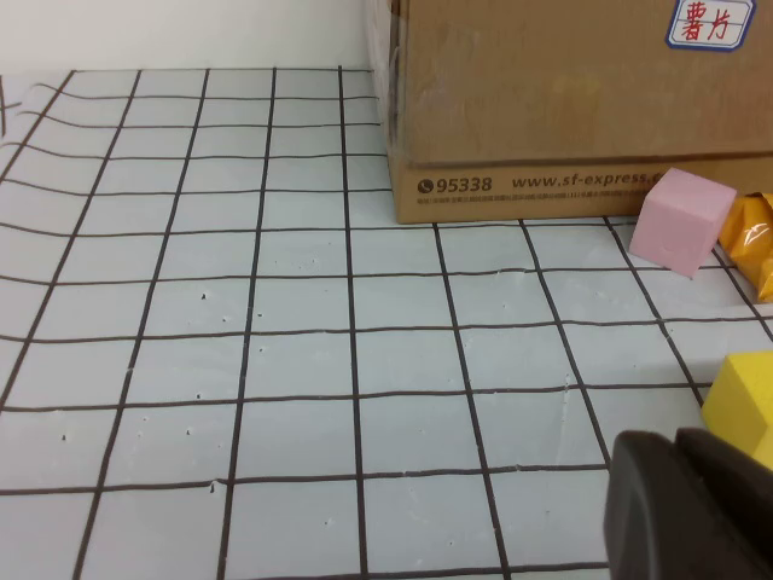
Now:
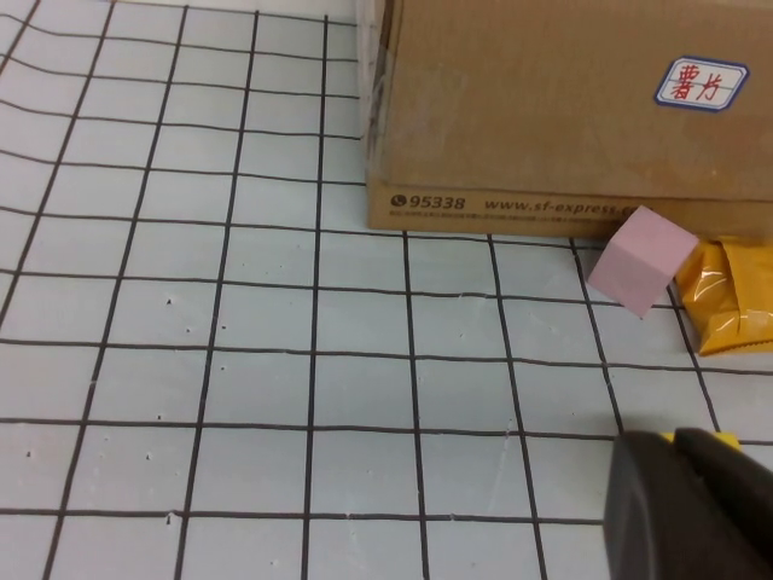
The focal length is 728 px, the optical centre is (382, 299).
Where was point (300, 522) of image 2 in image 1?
[353, 482]
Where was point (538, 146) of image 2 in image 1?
[558, 107]
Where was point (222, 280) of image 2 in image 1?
[256, 276]
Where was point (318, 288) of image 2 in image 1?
[352, 276]
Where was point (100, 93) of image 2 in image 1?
[130, 139]
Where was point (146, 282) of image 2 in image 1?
[180, 282]
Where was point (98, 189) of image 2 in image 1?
[130, 211]
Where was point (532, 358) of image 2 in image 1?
[581, 320]
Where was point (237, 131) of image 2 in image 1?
[262, 158]
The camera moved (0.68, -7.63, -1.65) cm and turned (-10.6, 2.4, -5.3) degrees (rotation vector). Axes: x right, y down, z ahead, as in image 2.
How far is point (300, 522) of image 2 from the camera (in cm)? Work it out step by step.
Match in image 1: (353, 482)
Lens distortion: small
With the camera's turn undone = (353, 482) rotated by (10.6, -2.4, 5.3) degrees = (313, 339)
Disparity in y = 339 - 522 = -183 px
Pixels from centre = 339 - 299 = 40 px
Depth = (focal length · move down - pixels from centre · move ahead) / disparity = (728 · (-7.63) - 40 · (-1.65)) / (-183) = (-5554.64 - (-66)) / (-183) = -5488.64 / (-183) = 30.0 cm
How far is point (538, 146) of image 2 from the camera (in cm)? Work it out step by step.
Match in image 1: (558, 107)
Lens distortion: small
With the camera's turn undone = (558, 107) rotated by (10.6, -2.4, 5.3) degrees = (561, -26)
Disparity in y = -26 - 146 = -172 px
Pixels from centre = -26 - 299 = -325 px
Depth = (focal length · move down - pixels from centre · move ahead) / disparity = (728 · (-7.63) - (-325) · (-1.65)) / (-172) = (-5554.64 - 536.25) / (-172) = -6090.89 / (-172) = 35.4 cm
